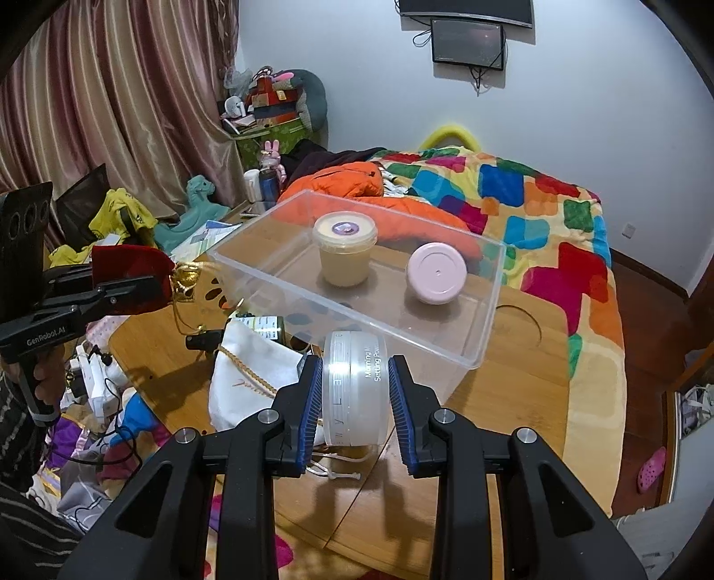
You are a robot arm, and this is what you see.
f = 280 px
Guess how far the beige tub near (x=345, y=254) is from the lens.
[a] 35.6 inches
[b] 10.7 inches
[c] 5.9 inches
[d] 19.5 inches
b
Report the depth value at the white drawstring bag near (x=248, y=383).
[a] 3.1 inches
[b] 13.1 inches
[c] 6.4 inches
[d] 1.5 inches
c
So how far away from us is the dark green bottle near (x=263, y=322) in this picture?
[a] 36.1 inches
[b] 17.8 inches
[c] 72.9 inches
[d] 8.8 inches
d
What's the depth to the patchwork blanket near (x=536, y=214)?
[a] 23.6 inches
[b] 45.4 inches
a
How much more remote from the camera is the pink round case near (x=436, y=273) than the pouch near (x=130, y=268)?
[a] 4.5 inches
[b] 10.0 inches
a
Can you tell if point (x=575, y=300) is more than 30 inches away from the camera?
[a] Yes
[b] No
b
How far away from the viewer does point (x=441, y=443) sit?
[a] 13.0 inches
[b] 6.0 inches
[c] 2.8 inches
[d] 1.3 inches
c
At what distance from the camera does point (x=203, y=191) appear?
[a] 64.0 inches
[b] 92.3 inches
a
